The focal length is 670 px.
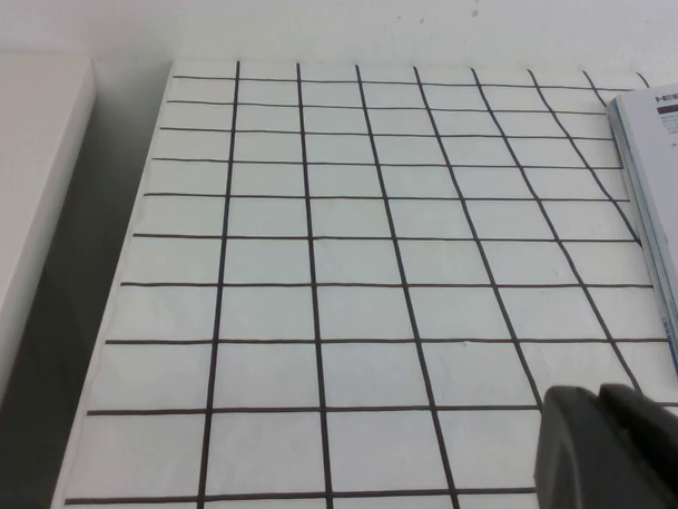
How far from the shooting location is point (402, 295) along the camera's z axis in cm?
37.8

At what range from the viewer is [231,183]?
17.69 inches

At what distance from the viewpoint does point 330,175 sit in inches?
18.35

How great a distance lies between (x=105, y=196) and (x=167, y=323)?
14.88 inches

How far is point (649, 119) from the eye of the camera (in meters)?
0.53

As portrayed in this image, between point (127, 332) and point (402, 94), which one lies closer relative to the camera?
point (127, 332)

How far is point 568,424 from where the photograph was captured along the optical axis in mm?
98

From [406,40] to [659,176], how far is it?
0.24m

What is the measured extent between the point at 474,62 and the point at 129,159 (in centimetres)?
33.8

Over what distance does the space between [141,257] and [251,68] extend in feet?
0.86

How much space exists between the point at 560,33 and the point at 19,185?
0.46m

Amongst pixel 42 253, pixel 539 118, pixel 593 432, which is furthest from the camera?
pixel 539 118

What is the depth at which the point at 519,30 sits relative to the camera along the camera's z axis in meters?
0.60

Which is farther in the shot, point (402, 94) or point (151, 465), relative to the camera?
point (402, 94)

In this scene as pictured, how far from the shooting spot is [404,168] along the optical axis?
48.0cm

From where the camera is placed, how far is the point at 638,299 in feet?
1.29

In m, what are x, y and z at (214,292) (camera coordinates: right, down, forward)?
(-0.068, 0.021, 0.367)

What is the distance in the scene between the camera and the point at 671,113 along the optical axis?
1.762 ft

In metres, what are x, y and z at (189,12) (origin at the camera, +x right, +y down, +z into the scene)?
(-0.124, -0.200, 0.563)

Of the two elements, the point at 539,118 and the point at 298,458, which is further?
the point at 539,118

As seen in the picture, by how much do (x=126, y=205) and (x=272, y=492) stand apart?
479 mm

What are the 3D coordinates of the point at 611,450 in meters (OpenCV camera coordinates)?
(0.035, 0.025, 0.088)

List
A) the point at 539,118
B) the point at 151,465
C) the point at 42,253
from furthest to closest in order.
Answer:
the point at 539,118 > the point at 42,253 > the point at 151,465
